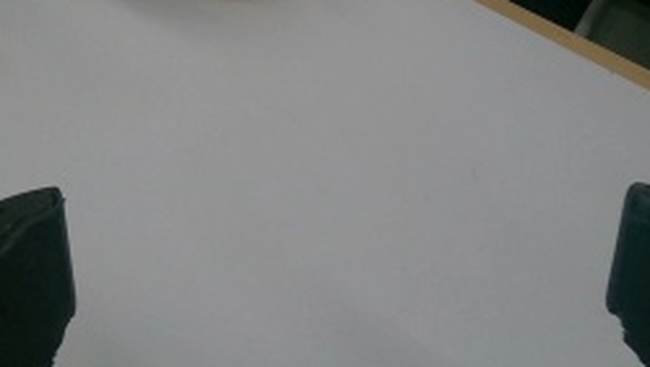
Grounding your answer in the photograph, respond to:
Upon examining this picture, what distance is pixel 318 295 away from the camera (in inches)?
7.82

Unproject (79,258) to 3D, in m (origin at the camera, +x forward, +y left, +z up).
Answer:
(0.183, 0.082, -0.025)

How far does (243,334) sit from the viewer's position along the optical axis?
0.588 feet

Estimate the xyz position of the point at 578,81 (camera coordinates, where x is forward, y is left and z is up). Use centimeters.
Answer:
(38.4, -16.8, 6.8)

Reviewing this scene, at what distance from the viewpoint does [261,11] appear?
0.346 meters

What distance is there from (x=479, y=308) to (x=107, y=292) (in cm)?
13.2

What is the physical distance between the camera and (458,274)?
22.4 centimetres

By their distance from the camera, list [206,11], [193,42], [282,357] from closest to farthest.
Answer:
[282,357]
[193,42]
[206,11]

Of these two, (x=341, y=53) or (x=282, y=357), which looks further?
(x=341, y=53)

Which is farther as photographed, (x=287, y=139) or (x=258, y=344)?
(x=287, y=139)

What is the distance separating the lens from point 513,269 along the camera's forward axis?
234mm

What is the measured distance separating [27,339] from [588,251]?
23.8 cm

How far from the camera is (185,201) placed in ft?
0.702

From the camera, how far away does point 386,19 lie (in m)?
0.384

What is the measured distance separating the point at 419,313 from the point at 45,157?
15.2 centimetres

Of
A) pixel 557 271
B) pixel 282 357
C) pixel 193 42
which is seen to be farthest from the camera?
pixel 193 42

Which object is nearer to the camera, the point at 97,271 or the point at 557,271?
the point at 97,271

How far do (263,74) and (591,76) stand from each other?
238mm

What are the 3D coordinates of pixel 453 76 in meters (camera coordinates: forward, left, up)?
(0.346, -0.077, 0.065)

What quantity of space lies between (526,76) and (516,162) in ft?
0.336

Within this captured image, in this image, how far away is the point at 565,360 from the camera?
0.677 feet

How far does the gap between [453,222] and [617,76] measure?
241mm

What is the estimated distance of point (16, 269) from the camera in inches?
2.87
